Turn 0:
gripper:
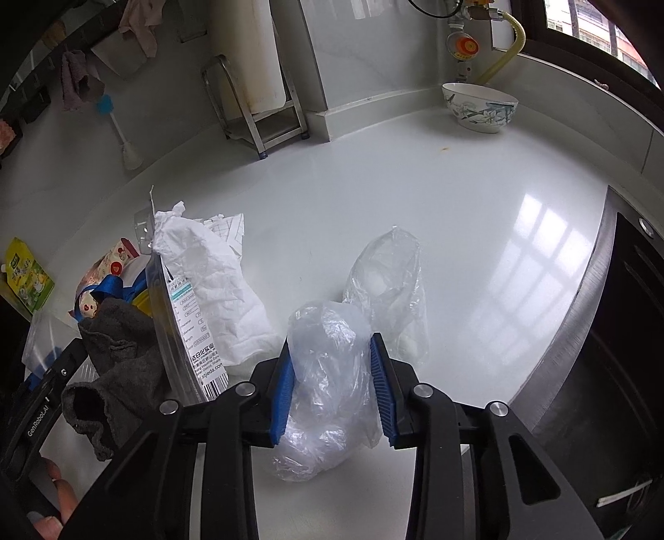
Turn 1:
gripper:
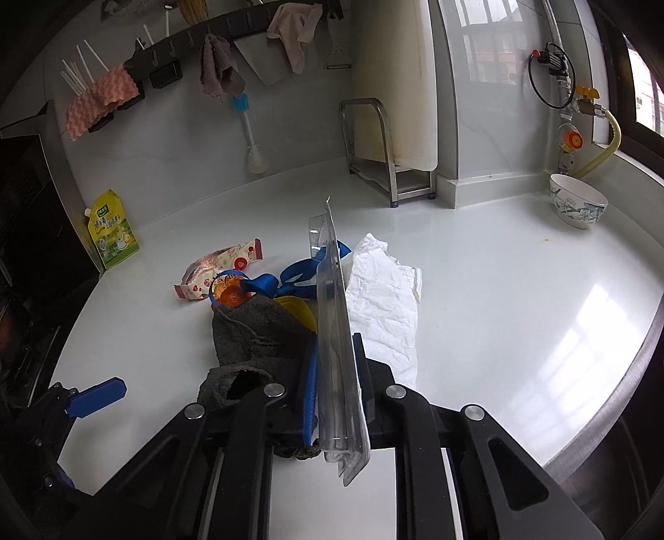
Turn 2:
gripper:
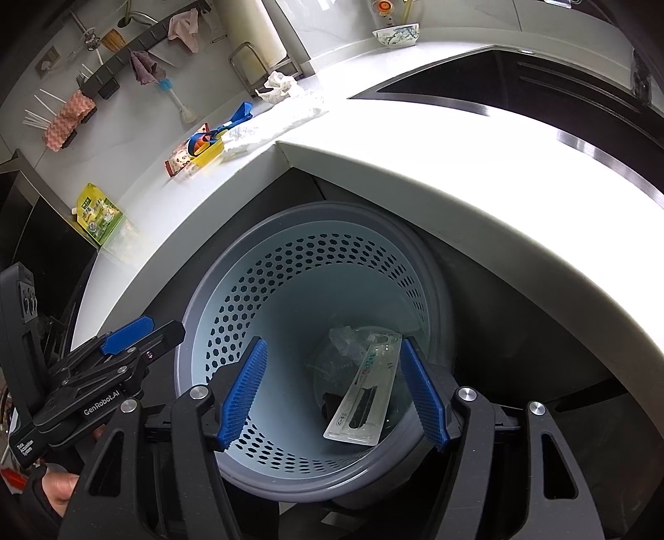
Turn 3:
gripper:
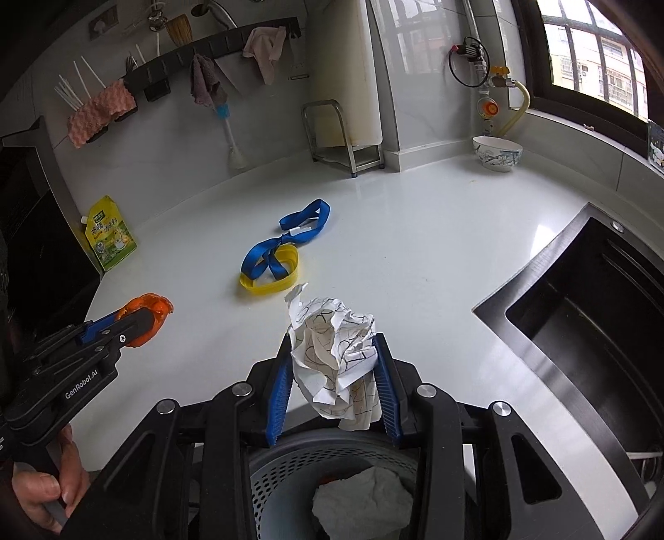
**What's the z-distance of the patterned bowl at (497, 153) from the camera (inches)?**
15.0

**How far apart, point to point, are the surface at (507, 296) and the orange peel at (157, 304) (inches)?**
12.3

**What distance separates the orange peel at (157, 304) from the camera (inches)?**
6.5

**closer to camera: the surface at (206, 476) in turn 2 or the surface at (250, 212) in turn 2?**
surface at (206, 476) in turn 2

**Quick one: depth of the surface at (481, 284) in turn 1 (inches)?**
8.9

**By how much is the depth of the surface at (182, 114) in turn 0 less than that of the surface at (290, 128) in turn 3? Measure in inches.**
8.5

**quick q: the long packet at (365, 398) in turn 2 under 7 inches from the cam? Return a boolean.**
False

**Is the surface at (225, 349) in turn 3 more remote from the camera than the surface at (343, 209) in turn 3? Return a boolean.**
False

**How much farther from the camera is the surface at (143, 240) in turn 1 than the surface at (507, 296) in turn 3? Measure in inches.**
11.2

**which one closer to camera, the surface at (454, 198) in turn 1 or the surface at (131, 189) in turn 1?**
surface at (454, 198) in turn 1

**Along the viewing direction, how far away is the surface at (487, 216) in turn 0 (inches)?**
7.0

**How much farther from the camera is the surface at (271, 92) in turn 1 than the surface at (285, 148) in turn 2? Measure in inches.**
6.2

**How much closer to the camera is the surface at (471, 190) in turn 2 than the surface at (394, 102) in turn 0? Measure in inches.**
8.3

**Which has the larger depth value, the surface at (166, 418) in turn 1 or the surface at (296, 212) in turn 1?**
surface at (296, 212) in turn 1

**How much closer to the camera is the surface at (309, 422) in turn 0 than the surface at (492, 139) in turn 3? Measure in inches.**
13.7

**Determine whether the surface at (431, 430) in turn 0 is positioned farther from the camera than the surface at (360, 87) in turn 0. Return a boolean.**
False

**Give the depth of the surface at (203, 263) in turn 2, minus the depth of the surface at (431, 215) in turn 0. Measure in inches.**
3.0

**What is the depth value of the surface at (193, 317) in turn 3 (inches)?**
10.9

